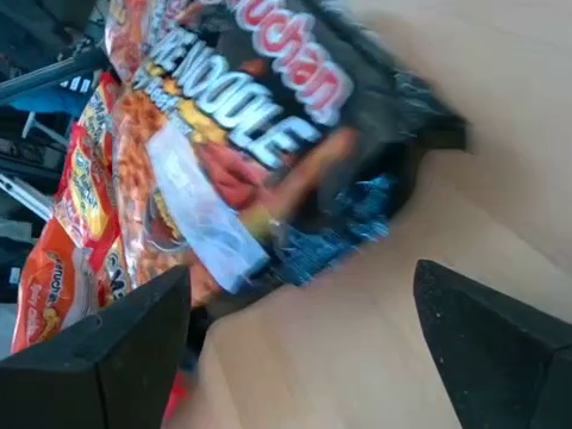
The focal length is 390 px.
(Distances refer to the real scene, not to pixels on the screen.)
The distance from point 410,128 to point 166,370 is 8.3 cm.
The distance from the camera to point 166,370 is 8.0 cm.
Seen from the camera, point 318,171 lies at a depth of 10.7 cm.
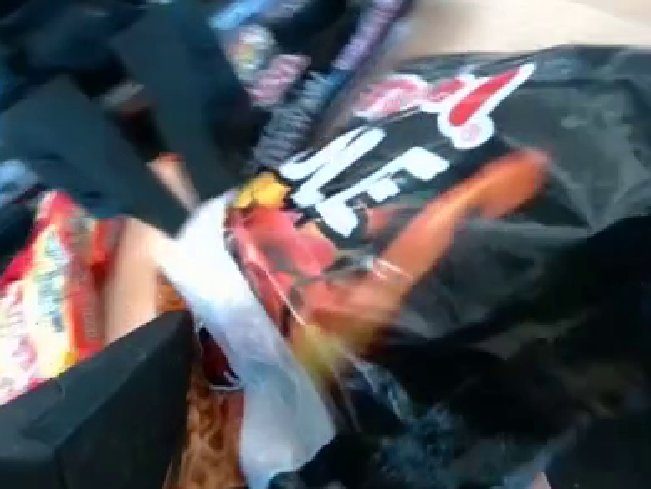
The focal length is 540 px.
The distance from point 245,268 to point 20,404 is 4.7 cm.
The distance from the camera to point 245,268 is 10.2 cm.
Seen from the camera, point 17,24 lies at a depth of 15.9 cm.
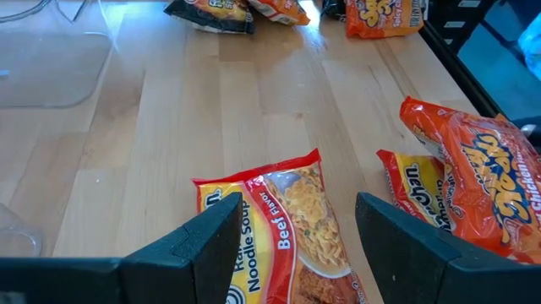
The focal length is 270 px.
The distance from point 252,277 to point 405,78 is 33.4 cm.
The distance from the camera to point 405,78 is 38.0 cm.
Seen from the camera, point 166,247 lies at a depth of 6.3 cm.
